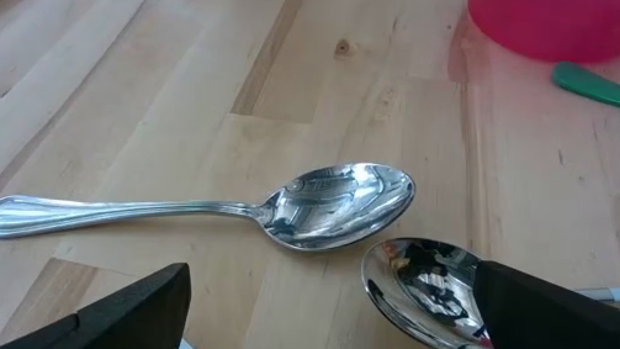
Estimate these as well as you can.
**Question:** Sideways, where's the green handle located at [573, 79] compared to the fingertips? [metres] A rough figure will do.
**Answer:** The sideways correction needed to align the end effector with the green handle located at [573, 79] is 0.14 metres right.

**Question:** What's the left-right separation from the fingertips to the pink bowl located at [573, 21]? [metres] A rough figure will do.
**Answer:** The side offset from the fingertips to the pink bowl located at [573, 21] works out to 0.12 metres right.

**Question:** vertical offset, wrist-cam image, gripper line to the green handle located at [573, 79]
[metres] A rough figure will do.
**Answer:** Looking through the wrist camera, the vertical separation between the gripper's forward line and the green handle located at [573, 79] is 0.05 metres up.

**Question:** What forward distance along the approach axis separates the fingertips from the polished steel spoon located at [335, 205]? [metres] A rough figure will do.
**Answer:** In the pointing direction, the distance still to close between the jaws and the polished steel spoon located at [335, 205] is 0.05 metres.

**Question:** How far should I advance the hand so its fingertips are level with the pink bowl located at [573, 21]? [metres] A rough figure will do.
**Answer:** Projected onto the approach axis, the distance from the fingertips to the pink bowl located at [573, 21] comes to 0.11 metres.

